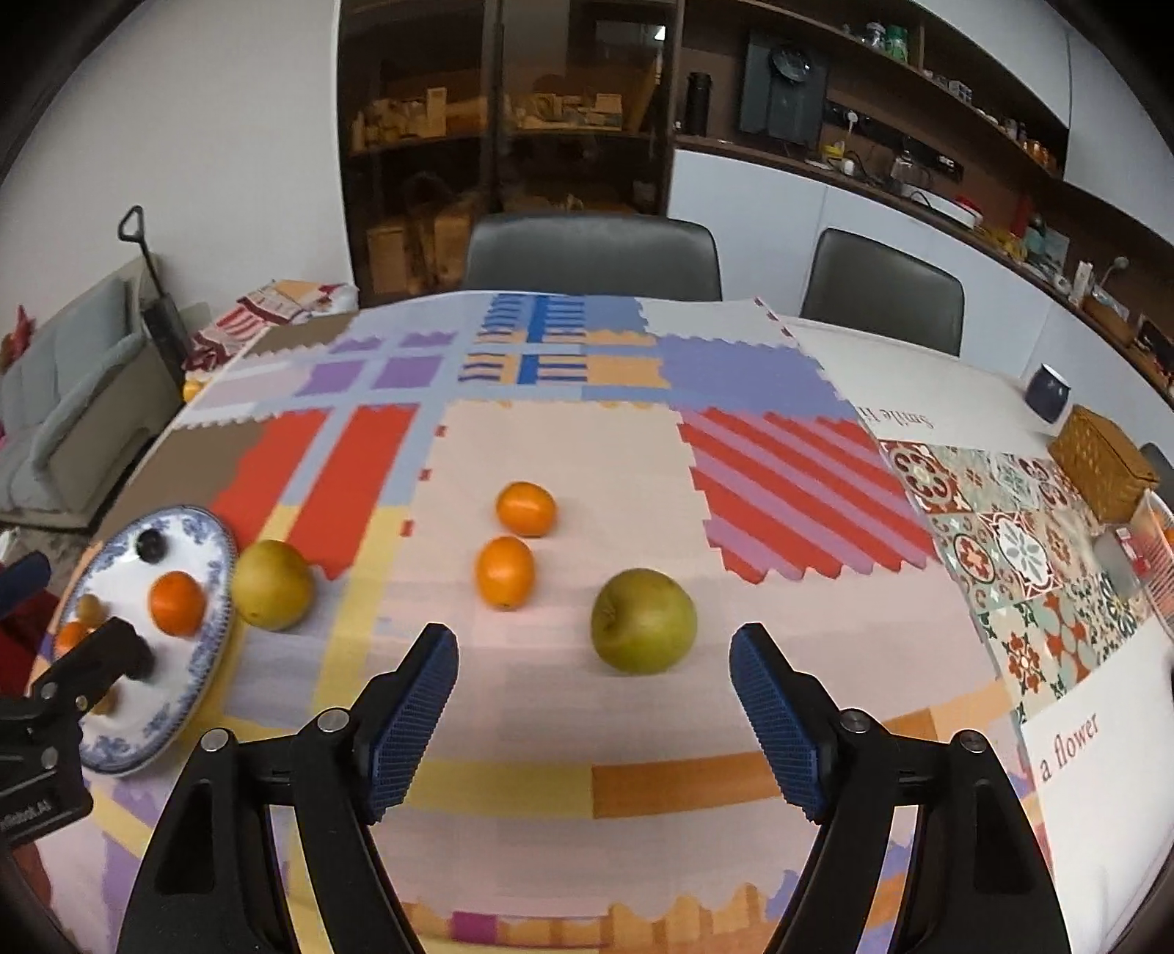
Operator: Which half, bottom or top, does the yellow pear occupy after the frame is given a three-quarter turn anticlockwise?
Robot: Top.
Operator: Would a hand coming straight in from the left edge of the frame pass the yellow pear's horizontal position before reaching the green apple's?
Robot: Yes.
